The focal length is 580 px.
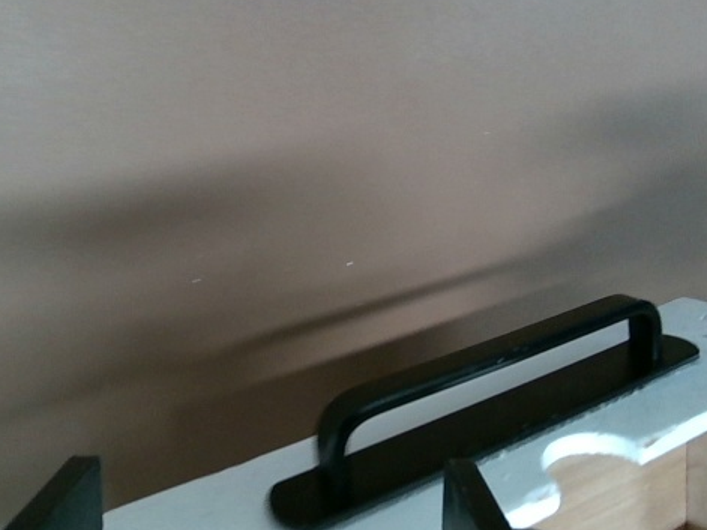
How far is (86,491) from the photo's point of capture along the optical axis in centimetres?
13.8

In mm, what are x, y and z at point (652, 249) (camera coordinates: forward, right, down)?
(515, 254, -13)

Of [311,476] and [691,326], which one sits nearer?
[311,476]

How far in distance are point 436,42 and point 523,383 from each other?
218mm

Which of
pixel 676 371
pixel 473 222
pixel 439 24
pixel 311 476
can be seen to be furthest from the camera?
pixel 473 222

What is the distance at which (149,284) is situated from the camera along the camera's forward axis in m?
0.31

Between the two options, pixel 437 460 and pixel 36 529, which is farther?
pixel 437 460

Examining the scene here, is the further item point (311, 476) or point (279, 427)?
point (279, 427)

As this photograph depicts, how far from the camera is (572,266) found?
0.47 meters

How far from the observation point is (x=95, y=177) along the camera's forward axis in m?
0.28

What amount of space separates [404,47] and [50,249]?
233mm

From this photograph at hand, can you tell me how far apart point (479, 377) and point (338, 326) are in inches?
5.63

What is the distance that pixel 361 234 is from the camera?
1.203 ft

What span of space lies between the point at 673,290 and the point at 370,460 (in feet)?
1.39

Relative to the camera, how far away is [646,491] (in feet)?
1.13

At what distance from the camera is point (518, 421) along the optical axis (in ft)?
0.78

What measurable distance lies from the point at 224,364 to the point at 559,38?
31.7cm

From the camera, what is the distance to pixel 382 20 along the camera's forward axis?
34.2 cm

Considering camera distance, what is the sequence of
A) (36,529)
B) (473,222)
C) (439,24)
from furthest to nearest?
(473,222), (439,24), (36,529)

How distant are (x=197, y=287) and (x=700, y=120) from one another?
445 millimetres

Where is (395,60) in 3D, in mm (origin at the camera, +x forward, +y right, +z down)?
(352, 25, -124)

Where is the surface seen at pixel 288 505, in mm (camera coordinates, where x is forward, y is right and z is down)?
(210, -24, 86)

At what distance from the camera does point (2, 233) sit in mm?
266
